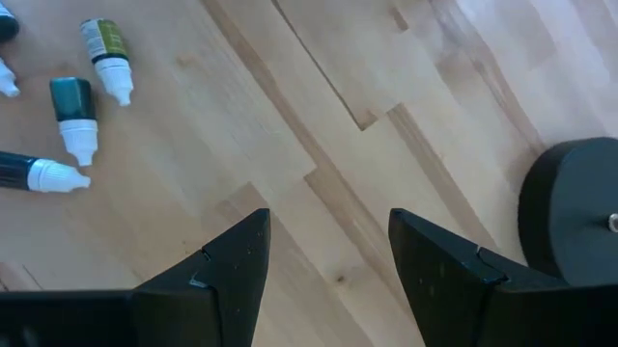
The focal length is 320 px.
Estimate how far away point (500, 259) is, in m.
0.07
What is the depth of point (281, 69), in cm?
22.0
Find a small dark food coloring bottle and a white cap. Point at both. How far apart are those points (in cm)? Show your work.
Small dark food coloring bottle: at (29, 173), depth ≈ 16.1 cm
White cap: at (56, 177), depth ≈ 16.6 cm
Difference in the image plane ≈ 1.1 cm
Depth difference = 16.6 - 16.1 = 0.5 cm
Distance = √(difference in the image plane² + depth difference²) = √(1.1² + 0.5²) = 1.2 cm
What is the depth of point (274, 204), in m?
0.21
